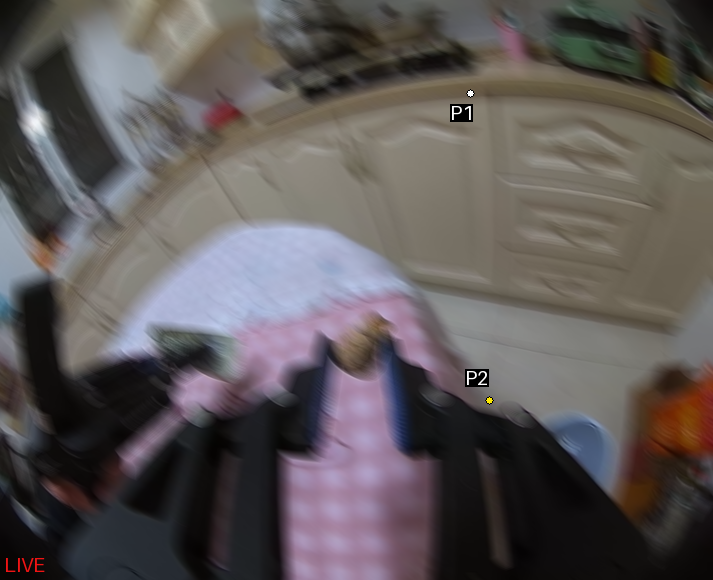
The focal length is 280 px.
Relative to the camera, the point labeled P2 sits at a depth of 737 millimeters.
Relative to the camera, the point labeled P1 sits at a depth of 460 millimeters.
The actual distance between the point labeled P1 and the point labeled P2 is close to 852 millimeters.
